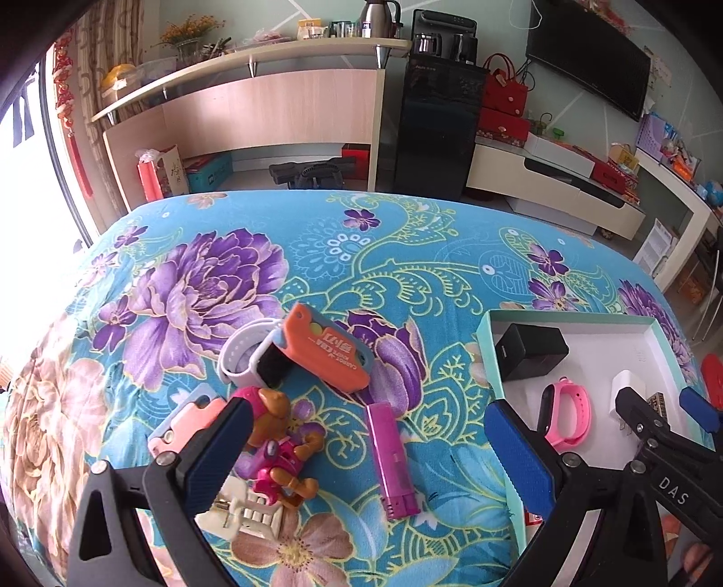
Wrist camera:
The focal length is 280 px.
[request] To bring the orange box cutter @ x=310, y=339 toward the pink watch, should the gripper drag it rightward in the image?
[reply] Yes
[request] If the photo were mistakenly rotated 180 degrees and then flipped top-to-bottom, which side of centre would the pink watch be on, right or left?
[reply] Left
